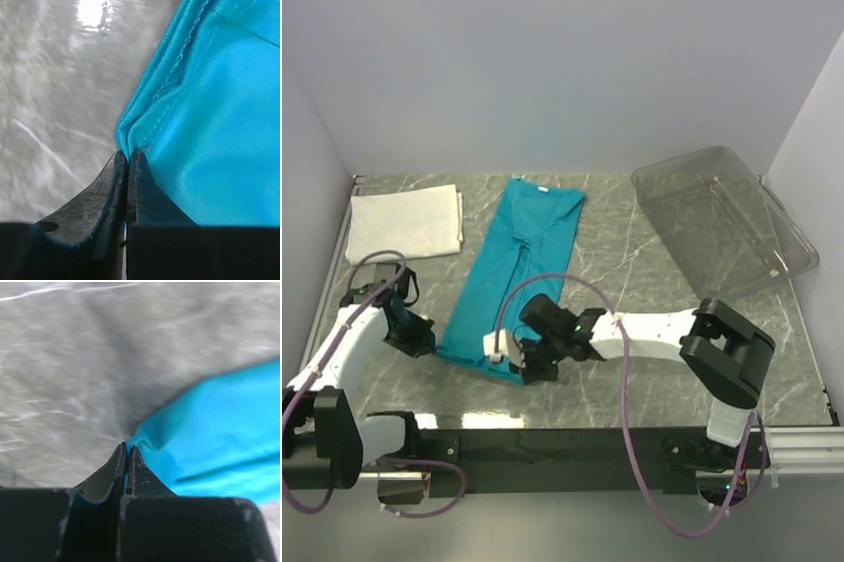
The z-distance from the camera to pixel 45,130 is 17.2 cm.
The picture puts pixel 220,162 at a depth of 16.4 cm.
The distance from the camera to pixel 25,82 comes out to 16.8 cm.
The z-distance from the camera to pixel 106,112 is 16.8 cm.
In camera coordinates, pixel 27,207 has a depth of 18.1 cm.
The picture puts pixel 122,133 at a depth of 16.7 cm.
The distance separating pixel 106,112 and pixel 25,82 is roughly 4.1 cm.
Pixel 183,75 appears at a camera distance of 16.0 cm.
